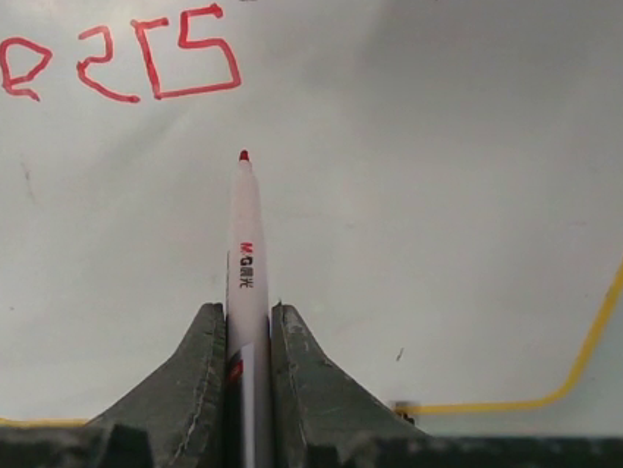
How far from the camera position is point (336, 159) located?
0.257 metres

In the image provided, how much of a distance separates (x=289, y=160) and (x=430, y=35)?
0.070m

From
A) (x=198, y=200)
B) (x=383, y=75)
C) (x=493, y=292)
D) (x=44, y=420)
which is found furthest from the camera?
(x=44, y=420)

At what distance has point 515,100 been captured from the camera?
247 millimetres

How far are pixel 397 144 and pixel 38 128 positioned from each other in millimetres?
141

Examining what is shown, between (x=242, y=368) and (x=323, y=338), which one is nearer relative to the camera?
(x=242, y=368)

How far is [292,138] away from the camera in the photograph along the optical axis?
0.818 feet

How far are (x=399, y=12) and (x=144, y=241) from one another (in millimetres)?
141

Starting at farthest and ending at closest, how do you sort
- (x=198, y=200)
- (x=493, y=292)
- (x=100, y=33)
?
(x=493, y=292) > (x=198, y=200) > (x=100, y=33)

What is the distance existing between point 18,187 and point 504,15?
19.8 cm

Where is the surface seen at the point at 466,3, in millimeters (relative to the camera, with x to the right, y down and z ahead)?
(52, -78, 221)

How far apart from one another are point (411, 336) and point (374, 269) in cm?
5.2

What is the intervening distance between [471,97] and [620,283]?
5.30 inches

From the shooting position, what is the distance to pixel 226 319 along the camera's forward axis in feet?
0.464

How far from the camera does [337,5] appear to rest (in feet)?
0.713

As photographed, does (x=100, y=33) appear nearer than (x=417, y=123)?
Yes

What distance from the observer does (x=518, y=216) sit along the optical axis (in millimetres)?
283

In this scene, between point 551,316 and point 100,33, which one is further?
point 551,316

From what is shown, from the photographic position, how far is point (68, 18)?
0.211 m

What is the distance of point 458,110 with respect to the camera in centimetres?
24.7

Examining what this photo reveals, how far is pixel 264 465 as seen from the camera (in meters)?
0.103

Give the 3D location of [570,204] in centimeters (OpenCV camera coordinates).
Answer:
(11.0, -1.2, 28.1)

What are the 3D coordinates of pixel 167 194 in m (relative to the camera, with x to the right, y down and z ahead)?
(-0.061, -0.017, 0.260)
